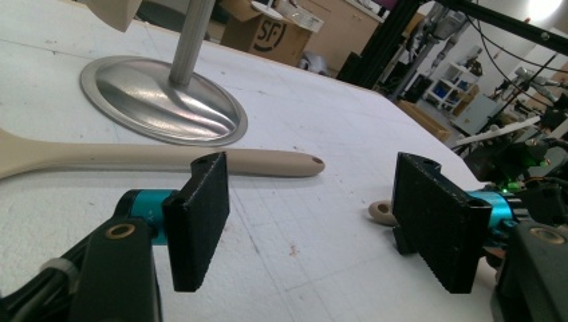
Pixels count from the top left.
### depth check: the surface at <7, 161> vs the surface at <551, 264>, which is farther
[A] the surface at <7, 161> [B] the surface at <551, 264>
[A] the surface at <7, 161>

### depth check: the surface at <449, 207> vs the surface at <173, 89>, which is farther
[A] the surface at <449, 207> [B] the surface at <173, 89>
[B] the surface at <173, 89>

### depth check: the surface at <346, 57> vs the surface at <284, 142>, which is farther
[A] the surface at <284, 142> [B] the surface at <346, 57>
[B] the surface at <346, 57>

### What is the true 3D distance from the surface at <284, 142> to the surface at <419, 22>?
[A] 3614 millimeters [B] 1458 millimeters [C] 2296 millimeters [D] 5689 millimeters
[A] 3614 millimeters

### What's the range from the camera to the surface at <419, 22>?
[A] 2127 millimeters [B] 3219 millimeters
[B] 3219 millimeters

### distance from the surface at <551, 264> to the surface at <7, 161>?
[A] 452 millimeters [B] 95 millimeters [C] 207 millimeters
[C] 207 millimeters

